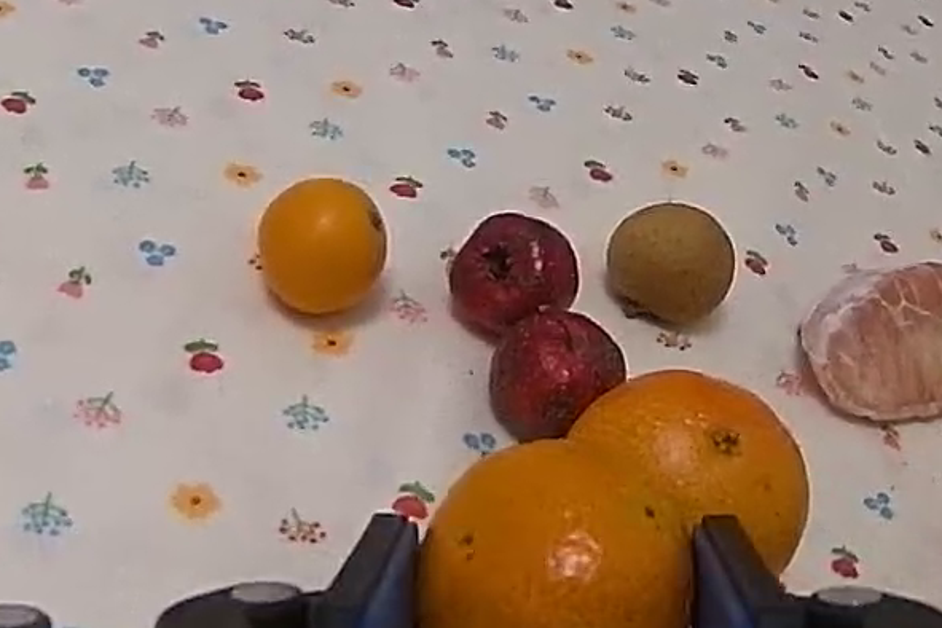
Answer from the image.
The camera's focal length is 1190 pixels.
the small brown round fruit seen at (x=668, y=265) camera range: 25.4 cm
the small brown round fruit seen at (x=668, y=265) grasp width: 2.8 cm
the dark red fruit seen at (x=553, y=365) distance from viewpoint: 21.3 cm
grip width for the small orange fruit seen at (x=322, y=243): 2.4 cm
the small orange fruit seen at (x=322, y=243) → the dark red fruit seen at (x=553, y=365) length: 4.8 cm
